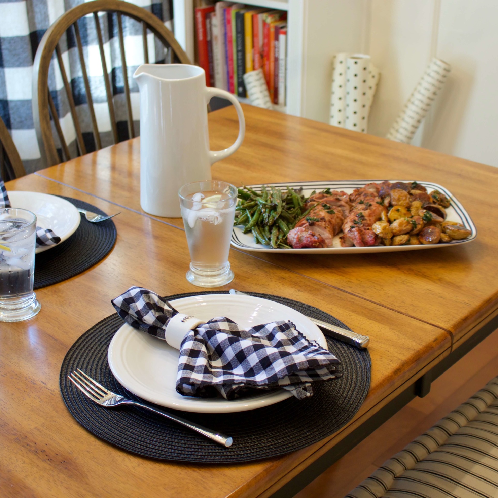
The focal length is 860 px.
Looking at this photo, what's the depth of the silver fork at (120,400)? I need it in meters.
Answer:
1.01 metres
Is the black and white gingham napkin at (232,352) farther from the camera than the white rectangular serving platter? (Y/N)
Answer:
N
In this photo, does the white ceramic pitcher lie less than 2 metres from the point the shot was taken from? (Y/N)
Answer:
Y
Could you figure out which of the spot at (275,200) and the second white plate at (161,359) is farther away?
Answer:
the spot at (275,200)
is the spot at (397,291) behind the black round woven placemat at (241,426) depth-wise
(Y/N)
Answer:
Y
How far is the spot at (174,245) from where the picture was taken? I need it in meters.
Answer:
1.40 metres
